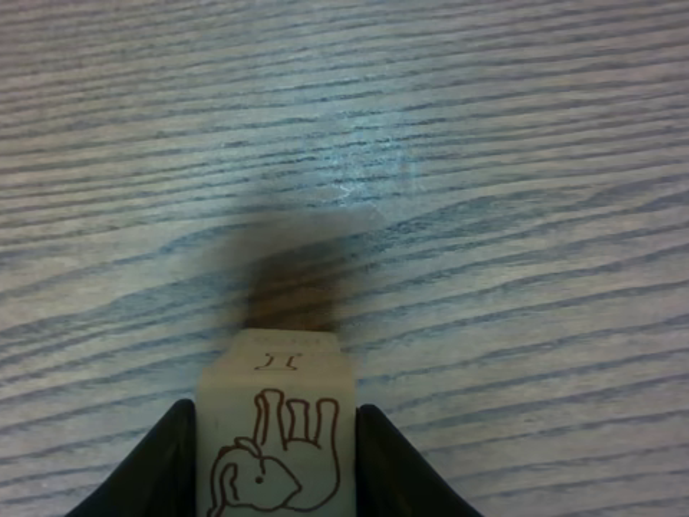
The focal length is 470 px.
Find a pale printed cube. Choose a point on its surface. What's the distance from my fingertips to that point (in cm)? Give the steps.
Where the fingertips would meet: at (289, 427), depth ~ 9.5 cm
Pale printed cube: at (276, 388), depth ~ 8.5 cm
Ahead = object depth - fingertip depth = 8.5 - 9.5 = -1.0 cm
Right of the fingertips ~ -0.2 cm
Down from the fingertips ~ -1.1 cm
Straight-line distance = sqrt(ahead**2 + right**2 + down**2) = sqrt((-1.0)**2 + (-0.2)**2 + (-1.1)**2) = 1.5 cm
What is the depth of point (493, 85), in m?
0.143
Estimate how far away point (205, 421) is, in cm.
8.4
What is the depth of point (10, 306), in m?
0.150
